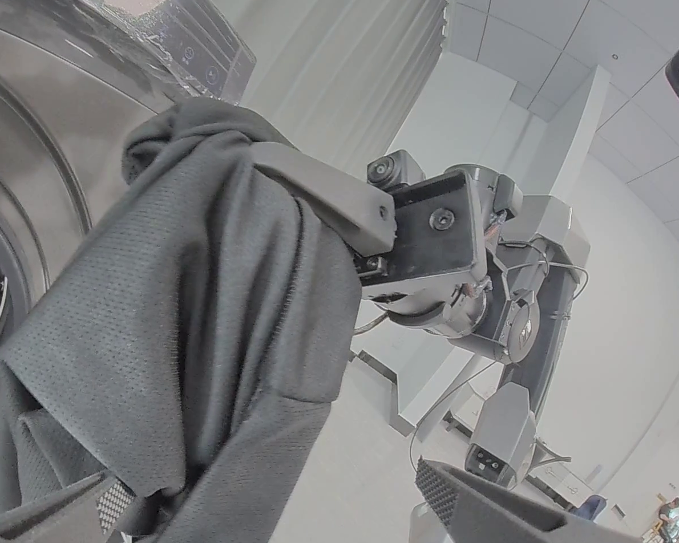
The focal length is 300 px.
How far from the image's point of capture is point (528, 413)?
334 mm

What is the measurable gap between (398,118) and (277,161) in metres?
2.592

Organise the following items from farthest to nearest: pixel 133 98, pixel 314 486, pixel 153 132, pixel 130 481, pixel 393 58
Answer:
pixel 393 58 > pixel 314 486 > pixel 133 98 > pixel 153 132 > pixel 130 481

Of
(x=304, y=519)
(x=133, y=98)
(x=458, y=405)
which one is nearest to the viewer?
(x=133, y=98)

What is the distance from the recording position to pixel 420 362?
87.18 inches

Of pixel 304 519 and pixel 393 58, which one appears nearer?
pixel 304 519

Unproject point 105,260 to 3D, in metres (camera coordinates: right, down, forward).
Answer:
(-0.059, -0.005, 0.061)

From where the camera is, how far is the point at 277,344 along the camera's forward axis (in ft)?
0.277

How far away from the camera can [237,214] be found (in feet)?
0.285

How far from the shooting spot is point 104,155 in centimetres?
19.4

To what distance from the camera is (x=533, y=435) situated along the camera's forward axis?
1.118ft

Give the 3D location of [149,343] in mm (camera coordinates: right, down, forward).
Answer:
(-47, 17, 62)

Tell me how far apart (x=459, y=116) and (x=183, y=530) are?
3.045 m

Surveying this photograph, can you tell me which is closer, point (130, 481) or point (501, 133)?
point (130, 481)

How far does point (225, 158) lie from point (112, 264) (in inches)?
1.93

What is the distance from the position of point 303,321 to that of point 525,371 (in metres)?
0.388

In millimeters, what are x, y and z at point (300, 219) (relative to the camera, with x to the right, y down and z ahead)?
(-13, -18, 104)

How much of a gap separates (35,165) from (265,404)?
245 mm

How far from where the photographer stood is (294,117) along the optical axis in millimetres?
1121

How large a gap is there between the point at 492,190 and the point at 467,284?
0.083m

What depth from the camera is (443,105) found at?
8.190ft

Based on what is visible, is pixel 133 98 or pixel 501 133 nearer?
pixel 133 98

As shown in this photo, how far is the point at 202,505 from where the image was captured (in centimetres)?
6.7
